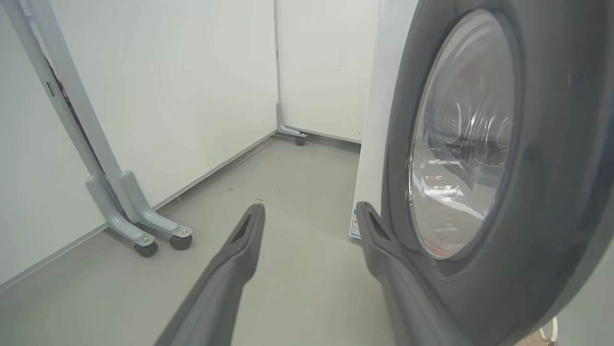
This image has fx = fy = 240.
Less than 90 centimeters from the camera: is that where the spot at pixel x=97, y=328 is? Yes.
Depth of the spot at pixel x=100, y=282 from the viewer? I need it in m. 0.539 meters.
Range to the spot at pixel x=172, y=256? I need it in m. 0.646 meters.
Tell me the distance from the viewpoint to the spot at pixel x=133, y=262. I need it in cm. 60.4 centimeters.
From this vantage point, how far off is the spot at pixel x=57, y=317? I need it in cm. 45.8 centimeters.
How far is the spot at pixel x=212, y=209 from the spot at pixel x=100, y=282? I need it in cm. 36.4 centimeters.
